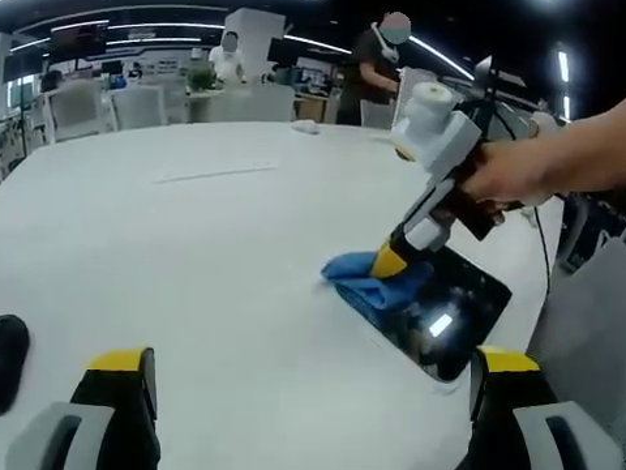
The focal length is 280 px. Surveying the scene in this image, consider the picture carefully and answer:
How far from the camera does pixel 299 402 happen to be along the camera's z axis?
0.630ft

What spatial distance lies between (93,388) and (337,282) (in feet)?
0.848

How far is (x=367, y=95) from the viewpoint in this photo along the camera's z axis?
154.1cm

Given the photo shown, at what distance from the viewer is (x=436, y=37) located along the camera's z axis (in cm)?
375.8

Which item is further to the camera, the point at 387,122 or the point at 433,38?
the point at 433,38

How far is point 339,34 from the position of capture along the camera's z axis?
171.92 inches

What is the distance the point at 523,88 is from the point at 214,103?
17.422 feet

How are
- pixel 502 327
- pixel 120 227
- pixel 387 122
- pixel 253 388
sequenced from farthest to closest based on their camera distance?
pixel 387 122 → pixel 120 227 → pixel 502 327 → pixel 253 388

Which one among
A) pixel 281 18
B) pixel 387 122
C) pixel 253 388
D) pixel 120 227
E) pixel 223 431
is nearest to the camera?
pixel 223 431

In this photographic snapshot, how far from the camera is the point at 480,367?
0.273ft

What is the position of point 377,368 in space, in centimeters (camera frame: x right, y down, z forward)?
(6.0, 12.3, 23.0)

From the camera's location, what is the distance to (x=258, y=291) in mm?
296

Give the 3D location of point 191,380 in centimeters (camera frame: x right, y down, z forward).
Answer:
(-10.1, 11.9, 19.0)

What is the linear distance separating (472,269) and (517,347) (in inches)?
6.36

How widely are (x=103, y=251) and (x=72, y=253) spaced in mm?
57

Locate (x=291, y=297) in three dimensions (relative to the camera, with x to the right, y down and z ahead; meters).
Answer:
(-0.023, 0.068, 0.297)

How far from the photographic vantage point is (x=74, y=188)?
1.448 feet

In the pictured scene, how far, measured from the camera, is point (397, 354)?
0.805 feet

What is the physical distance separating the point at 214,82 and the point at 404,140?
10.505 feet

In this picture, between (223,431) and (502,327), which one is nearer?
(223,431)

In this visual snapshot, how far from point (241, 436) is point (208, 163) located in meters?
0.619

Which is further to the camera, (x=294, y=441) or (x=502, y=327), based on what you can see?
(x=502, y=327)

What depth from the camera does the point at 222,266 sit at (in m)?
0.321
